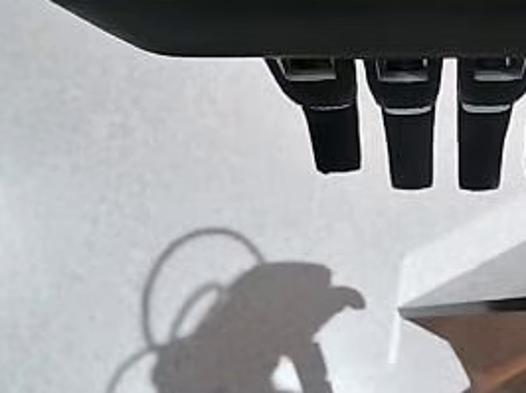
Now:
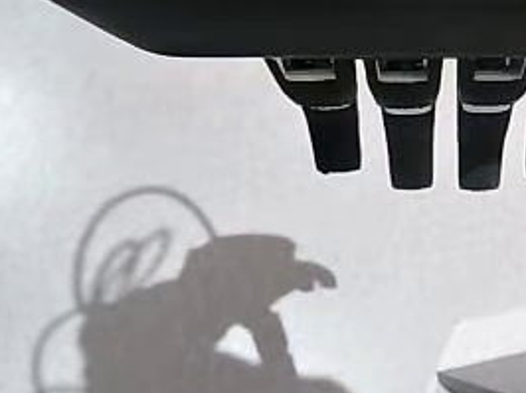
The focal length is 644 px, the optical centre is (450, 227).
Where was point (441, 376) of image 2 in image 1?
[402, 310]
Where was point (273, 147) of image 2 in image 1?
[169, 139]
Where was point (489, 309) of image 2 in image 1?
[431, 235]
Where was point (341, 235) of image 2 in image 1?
[263, 206]
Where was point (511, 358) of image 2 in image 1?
[465, 275]
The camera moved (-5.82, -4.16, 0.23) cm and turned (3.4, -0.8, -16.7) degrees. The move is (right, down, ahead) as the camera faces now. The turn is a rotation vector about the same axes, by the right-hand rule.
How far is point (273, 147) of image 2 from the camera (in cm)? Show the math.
Match in image 1: (169, 139)
Lens distortion: small
Without the rotation = (169, 139) rotated by (-3.4, 0.8, 16.7) degrees = (213, 103)
Disparity in x = 213 - 273 = -60 px
Pixels from centre = 213 - 450 = -237 px
Depth = (focal length × move right - pixels from centre × move ahead) / disparity = (644 × (-5.82) - (-237) × 0.23) / (-60) = (-3748.08 - (-54.51)) / (-60) = -3693.57 / (-60) = 61.6 cm
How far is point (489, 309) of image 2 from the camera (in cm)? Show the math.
Match in image 1: (431, 235)
Lens distortion: small
Without the rotation = (431, 235) rotated by (-3.4, 0.8, 16.7) degrees = (433, 268)
Disparity in x = 433 - 489 = -56 px
Pixels from centre = 433 - 450 = -17 px
Depth = (focal length × move right - pixels from centre × move ahead) / disparity = (644 × (-5.82) - (-17) × 0.23) / (-56) = (-3748.08 - (-3.91)) / (-56) = -3744.17 / (-56) = 66.9 cm
